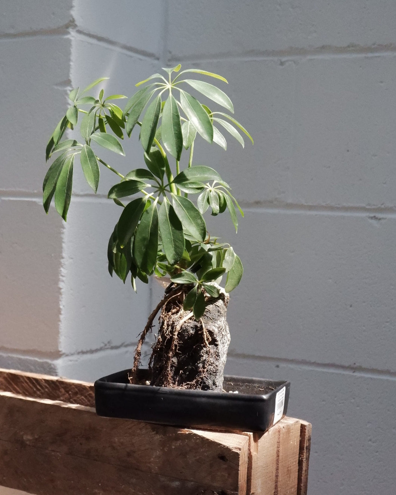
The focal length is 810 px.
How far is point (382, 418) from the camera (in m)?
1.160
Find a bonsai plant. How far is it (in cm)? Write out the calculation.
Pixel: (167, 247)
Endpoints: (137, 84), (204, 426)
Size in the image = √((204 − 137)² + (426 − 84)²) = 349 px
Physical size ≈ 36.6 cm
Distance = focal length × physical size / size in the image = 810 × 36.6 / 349 = 84.9 cm
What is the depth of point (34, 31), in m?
1.156
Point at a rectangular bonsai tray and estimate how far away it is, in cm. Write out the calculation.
Pixel: (195, 403)
Endpoints: (95, 399), (287, 406)
Size in the image = √((287 − 95)² + (406 − 399)²) = 192 px
Physical size ≈ 19.5 cm
Distance = focal length × physical size / size in the image = 810 × 19.5 / 192 = 82.3 cm
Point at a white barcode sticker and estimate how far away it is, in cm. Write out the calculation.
Pixel: (279, 404)
Endpoints: (274, 423), (283, 386)
Size in the image = √((283 − 274)² + (423 − 386)²) = 38 px
Physical size ≈ 4.1 cm
Distance = focal length × physical size / size in the image = 810 × 4.1 / 38 = 87.4 cm
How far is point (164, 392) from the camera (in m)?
0.822
